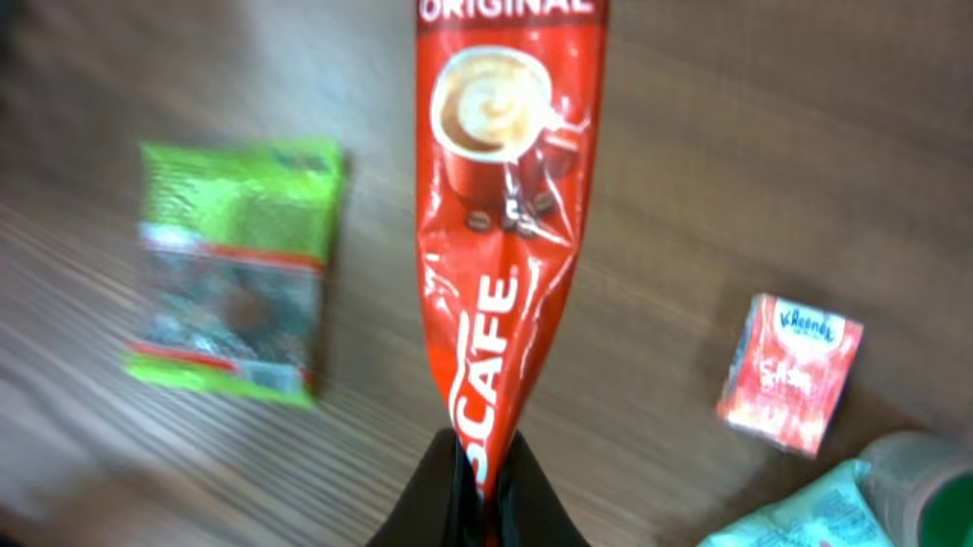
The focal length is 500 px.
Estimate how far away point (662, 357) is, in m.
0.304
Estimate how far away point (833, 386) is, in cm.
26.1
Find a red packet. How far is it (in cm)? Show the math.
Location: (798, 342)
Edges: (767, 437), (811, 307)
Span in pixels = √((811 - 767)² + (437 - 307)²) = 137 px
Real span ≈ 7.5 cm
Distance = focal length × real span / span in pixels = 500 × 7.5 / 137 = 27.4 cm
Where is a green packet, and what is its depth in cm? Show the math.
Location: (240, 202)
Edges: (225, 393), (244, 147)
Span in pixels = √((244 - 225)² + (393 - 147)²) = 247 px
Real span ≈ 17.6 cm
Distance = focal length × real span / span in pixels = 500 × 17.6 / 247 = 35.6 cm
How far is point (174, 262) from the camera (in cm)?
35.8
